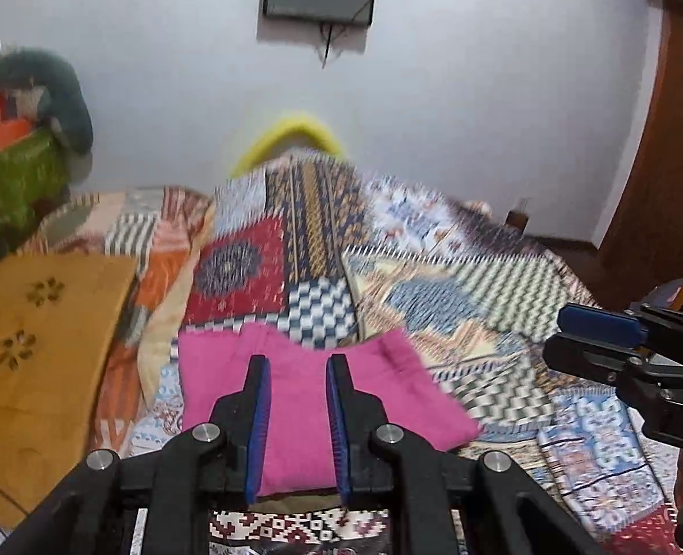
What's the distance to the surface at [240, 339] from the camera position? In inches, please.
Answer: Approximately 12.8 inches
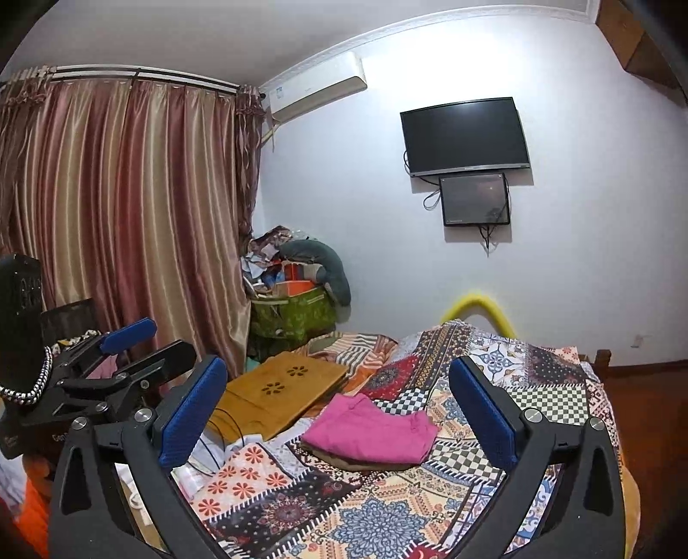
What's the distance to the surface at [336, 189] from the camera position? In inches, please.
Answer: Approximately 72.7 inches
